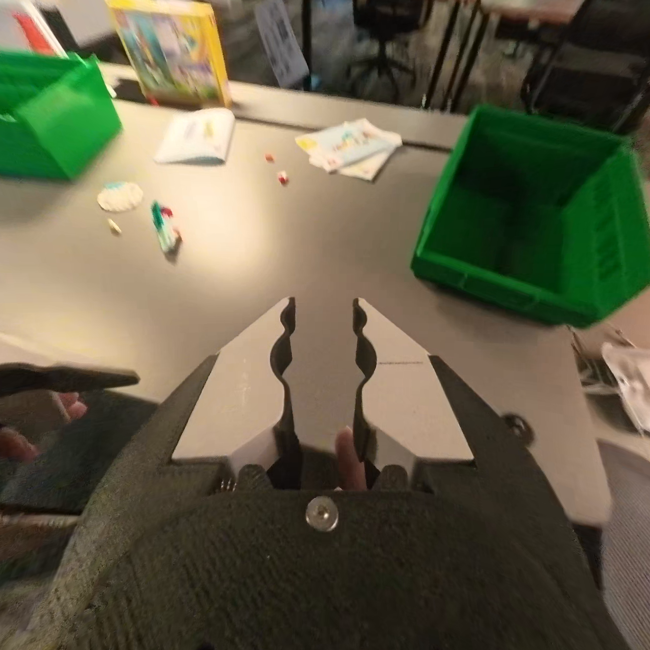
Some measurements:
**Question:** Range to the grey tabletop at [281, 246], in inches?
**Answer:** 15.6 inches

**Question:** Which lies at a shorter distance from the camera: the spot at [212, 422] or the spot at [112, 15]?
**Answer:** The spot at [212, 422]

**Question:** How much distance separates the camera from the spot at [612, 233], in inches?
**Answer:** 12.7 inches

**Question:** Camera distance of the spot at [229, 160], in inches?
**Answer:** 19.9 inches

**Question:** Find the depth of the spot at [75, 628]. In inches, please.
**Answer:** 1.5 inches

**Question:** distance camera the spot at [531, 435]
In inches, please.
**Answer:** 10.6 inches

